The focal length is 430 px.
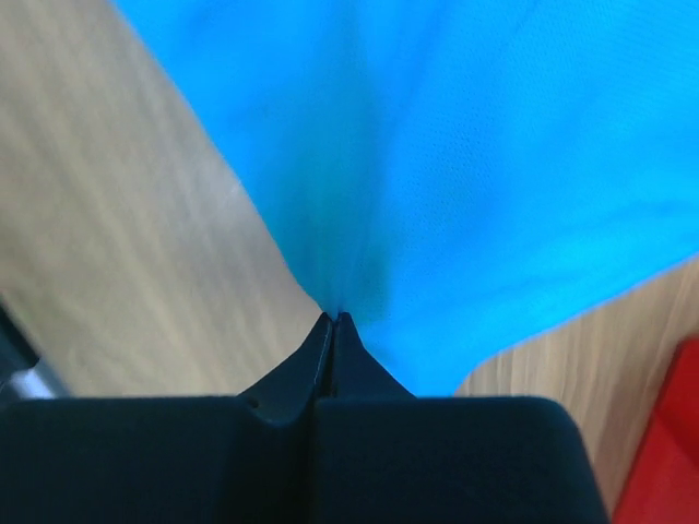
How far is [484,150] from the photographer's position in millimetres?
142

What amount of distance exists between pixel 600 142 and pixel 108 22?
15.6 centimetres

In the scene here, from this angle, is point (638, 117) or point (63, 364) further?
point (63, 364)

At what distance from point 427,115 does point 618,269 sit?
10.5cm

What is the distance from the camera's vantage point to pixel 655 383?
222mm

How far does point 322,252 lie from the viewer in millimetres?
160

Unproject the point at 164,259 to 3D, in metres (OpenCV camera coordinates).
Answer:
(-0.071, -0.002, 0.161)

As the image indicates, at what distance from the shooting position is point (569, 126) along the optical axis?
0.14 meters

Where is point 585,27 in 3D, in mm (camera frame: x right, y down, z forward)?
(68, -69, 124)

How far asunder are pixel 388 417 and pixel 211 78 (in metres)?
0.12

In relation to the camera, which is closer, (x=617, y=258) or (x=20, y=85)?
(x=20, y=85)

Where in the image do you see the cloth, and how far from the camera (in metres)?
(458, 141), 0.140 metres

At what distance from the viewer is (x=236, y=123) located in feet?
0.44

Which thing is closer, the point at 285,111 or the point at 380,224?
the point at 285,111

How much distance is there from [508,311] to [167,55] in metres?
0.16

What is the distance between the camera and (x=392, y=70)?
0.412 ft

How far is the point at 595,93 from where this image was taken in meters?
0.14

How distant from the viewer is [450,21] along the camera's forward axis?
11.9 centimetres
